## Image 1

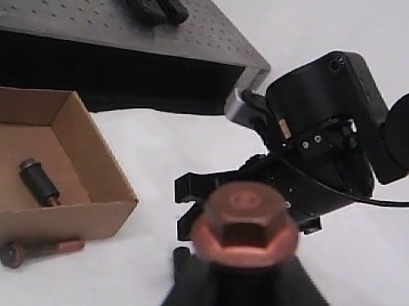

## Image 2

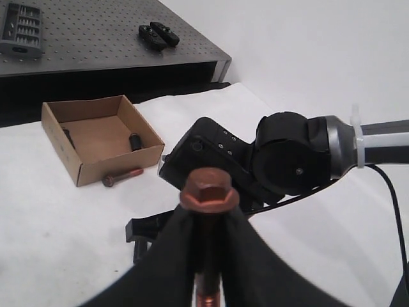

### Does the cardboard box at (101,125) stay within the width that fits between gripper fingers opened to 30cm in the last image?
Yes.

